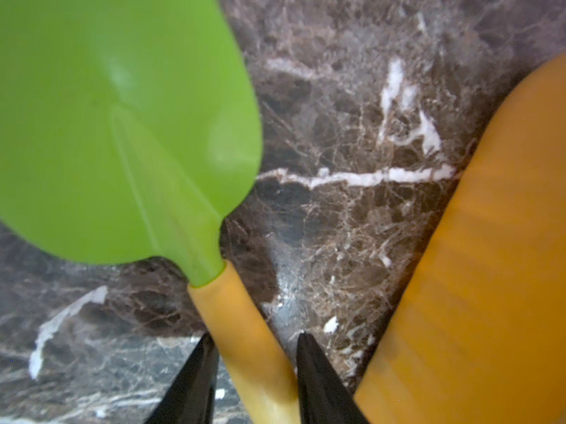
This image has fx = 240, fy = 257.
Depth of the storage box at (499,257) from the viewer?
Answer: 9.5 centimeters
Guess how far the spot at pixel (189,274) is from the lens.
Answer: 7.7 centimeters
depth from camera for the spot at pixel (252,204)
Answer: 8.7 centimeters
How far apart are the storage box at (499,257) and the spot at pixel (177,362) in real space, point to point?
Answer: 13.1 centimeters
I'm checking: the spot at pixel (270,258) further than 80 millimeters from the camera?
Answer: Yes
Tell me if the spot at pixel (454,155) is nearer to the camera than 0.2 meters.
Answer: Yes
